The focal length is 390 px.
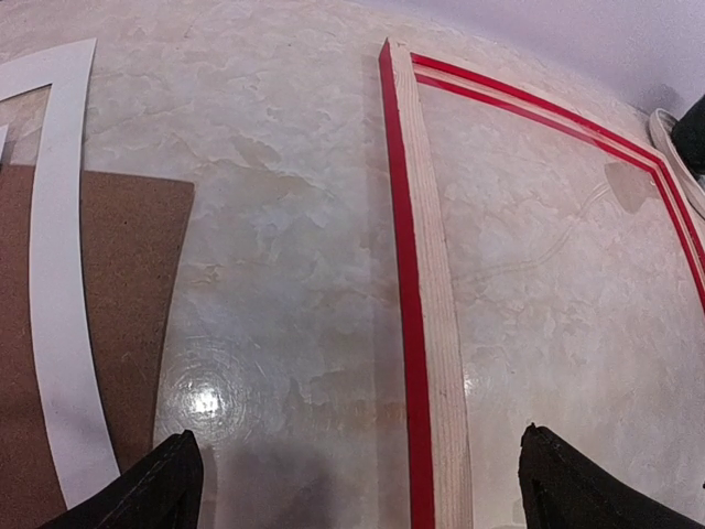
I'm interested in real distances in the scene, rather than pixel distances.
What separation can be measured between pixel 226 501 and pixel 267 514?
0.015m

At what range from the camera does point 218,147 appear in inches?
7.09

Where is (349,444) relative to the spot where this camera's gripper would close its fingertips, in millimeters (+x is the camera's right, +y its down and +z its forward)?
(-3, 17, 42)

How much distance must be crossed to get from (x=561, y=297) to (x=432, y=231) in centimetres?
9.6

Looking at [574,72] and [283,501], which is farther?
[574,72]

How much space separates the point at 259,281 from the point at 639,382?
23.1 cm

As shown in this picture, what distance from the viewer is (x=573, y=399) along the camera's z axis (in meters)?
0.172

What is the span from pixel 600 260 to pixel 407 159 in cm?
15.6

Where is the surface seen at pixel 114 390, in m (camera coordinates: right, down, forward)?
(-0.085, 0.045, 0.116)

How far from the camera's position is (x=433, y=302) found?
0.150m

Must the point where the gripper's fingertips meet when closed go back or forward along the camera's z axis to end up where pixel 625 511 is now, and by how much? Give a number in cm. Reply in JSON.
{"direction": "back", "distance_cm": 4.5}

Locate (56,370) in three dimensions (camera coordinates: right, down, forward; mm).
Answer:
(-108, 38, 109)

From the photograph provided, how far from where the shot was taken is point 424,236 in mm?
163

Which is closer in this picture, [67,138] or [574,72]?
[67,138]

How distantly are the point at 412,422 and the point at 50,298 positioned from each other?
0.495ft

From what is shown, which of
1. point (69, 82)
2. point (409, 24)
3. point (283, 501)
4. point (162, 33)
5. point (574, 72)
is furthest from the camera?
point (574, 72)

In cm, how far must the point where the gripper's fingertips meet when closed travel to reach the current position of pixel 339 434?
4.5

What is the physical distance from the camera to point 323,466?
0.425ft

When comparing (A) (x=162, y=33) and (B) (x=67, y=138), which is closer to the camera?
(B) (x=67, y=138)

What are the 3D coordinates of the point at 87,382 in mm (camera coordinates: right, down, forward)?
(-95, 42, 112)

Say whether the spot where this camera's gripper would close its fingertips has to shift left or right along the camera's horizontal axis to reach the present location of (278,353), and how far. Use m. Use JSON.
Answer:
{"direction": "left", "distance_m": 0.030}

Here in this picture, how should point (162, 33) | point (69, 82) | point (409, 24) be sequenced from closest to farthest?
point (69, 82) → point (162, 33) → point (409, 24)

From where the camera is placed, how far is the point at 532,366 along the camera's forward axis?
17.4cm

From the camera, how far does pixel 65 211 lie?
0.446 ft

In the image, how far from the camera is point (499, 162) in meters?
0.236

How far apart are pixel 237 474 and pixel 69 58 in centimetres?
25.7

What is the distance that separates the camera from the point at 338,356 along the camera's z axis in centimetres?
15.1
